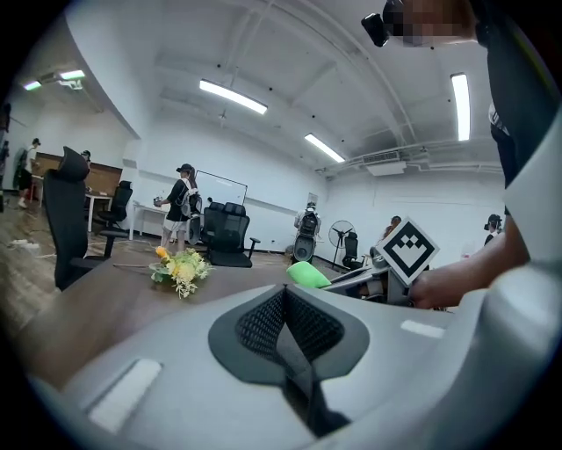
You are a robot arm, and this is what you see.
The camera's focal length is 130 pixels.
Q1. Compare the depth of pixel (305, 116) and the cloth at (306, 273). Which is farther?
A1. pixel (305, 116)

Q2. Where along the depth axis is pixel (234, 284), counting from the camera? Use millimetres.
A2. 440

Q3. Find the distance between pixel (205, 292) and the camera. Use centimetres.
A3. 34.3

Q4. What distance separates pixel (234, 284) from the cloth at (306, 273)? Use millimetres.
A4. 335

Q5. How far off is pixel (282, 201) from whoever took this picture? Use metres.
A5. 3.864

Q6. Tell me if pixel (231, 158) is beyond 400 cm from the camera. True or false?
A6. False

